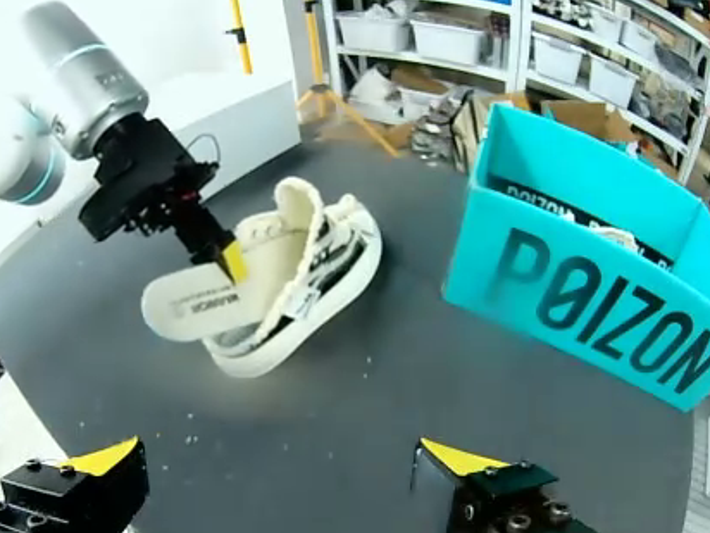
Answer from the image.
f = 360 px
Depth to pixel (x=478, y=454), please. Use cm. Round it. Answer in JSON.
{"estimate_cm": 29}

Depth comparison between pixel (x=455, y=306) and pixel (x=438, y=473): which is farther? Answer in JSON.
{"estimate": "pixel (x=455, y=306)"}

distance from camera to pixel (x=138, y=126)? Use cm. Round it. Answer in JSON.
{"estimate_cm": 27}

